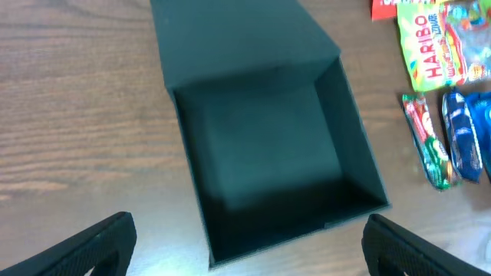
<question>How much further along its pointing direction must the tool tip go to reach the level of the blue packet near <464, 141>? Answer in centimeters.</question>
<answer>24.6 centimetres.</answer>
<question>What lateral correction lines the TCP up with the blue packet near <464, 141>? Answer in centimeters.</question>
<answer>31.2 centimetres to the right.</answer>
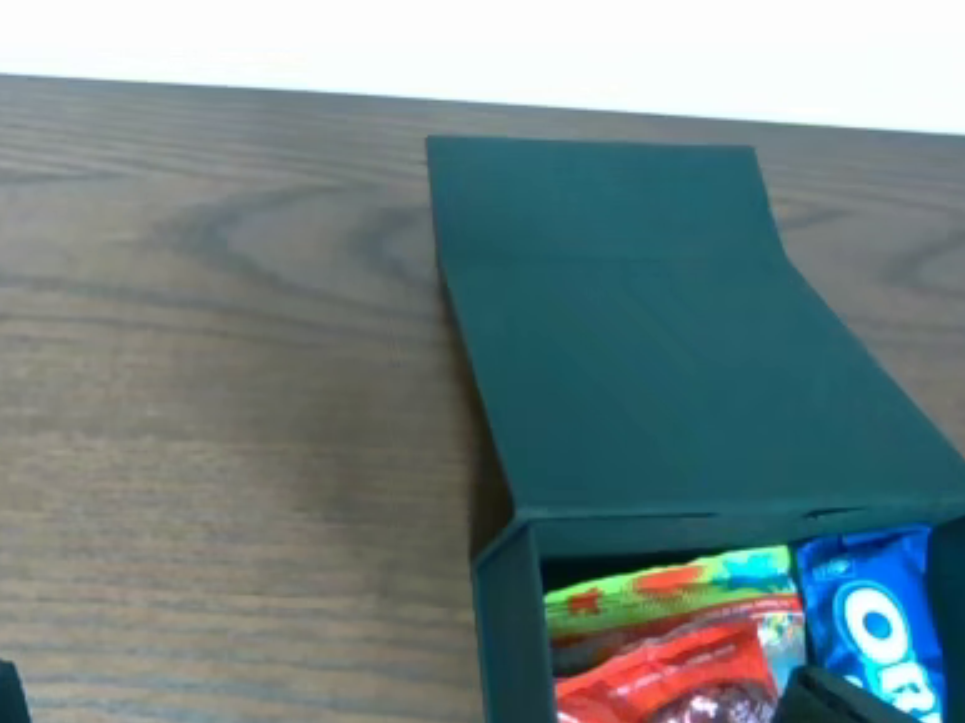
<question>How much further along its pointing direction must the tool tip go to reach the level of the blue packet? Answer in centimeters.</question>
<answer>21.0 centimetres.</answer>
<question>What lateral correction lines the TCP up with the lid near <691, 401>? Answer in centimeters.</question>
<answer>13.0 centimetres to the right.</answer>
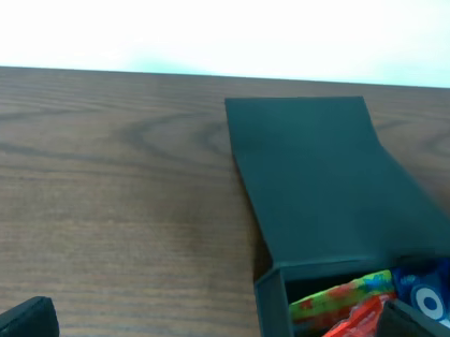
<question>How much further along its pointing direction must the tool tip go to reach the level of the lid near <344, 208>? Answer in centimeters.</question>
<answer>24.3 centimetres.</answer>
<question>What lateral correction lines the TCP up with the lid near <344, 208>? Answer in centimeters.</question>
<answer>13.3 centimetres to the right.</answer>
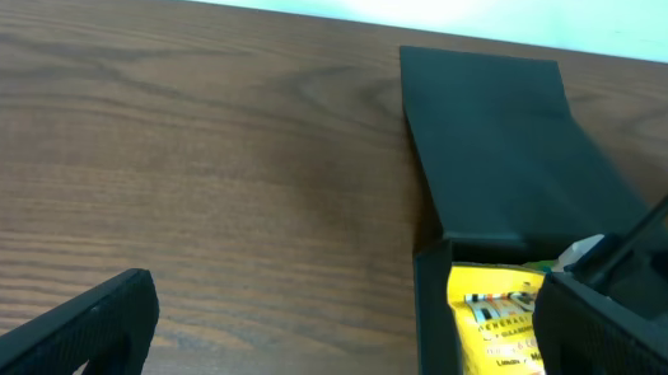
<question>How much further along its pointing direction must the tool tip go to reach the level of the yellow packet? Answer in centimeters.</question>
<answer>15.1 centimetres.</answer>
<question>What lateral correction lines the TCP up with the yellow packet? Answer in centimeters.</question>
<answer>10.7 centimetres to the right.</answer>
